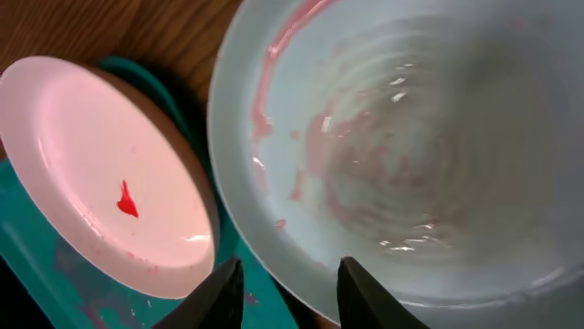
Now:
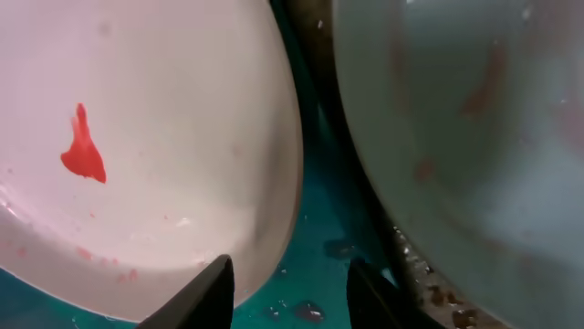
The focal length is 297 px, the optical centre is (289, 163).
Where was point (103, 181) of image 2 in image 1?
[137, 217]
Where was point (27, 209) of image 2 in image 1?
[101, 228]
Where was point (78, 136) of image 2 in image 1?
[123, 194]
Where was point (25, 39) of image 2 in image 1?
[98, 150]
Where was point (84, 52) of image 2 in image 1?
[124, 158]
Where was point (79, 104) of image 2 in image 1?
[123, 180]
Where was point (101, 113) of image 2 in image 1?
[133, 185]
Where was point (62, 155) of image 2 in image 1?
[117, 202]
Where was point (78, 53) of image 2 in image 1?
[121, 158]
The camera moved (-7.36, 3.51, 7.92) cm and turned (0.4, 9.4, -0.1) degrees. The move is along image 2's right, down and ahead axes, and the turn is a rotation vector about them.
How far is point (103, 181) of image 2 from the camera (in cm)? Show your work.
Match in image 1: (137, 217)
Lens distortion: small
With the camera's turn undone = (137, 217) rotated by (-0.4, -9.4, 0.1) degrees = (69, 225)
Shift in y = 225 - 181 = 44 px
Pixels from centre = 225 - 163 = 62 px
Depth = (focal length * move down - pixels from centre * move ahead) / shift = (297 * 3.51 - 62 * 7.92) / 44 = (1042.47 - 491.04) / 44 = 551.43 / 44 = 12.5 cm
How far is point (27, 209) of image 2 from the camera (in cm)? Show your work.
Match in image 1: (101, 228)
Lens distortion: small
With the camera's turn undone = (101, 228) rotated by (-0.4, -9.4, 0.1) degrees = (24, 239)
Shift in y = 239 - 209 = 30 px
Pixels from centre = 239 - 163 = 76 px
Depth = (focal length * move down - pixels from centre * move ahead) / shift = (297 * 3.51 - 76 * 7.92) / 30 = (1042.47 - 601.92) / 30 = 440.55 / 30 = 14.7 cm
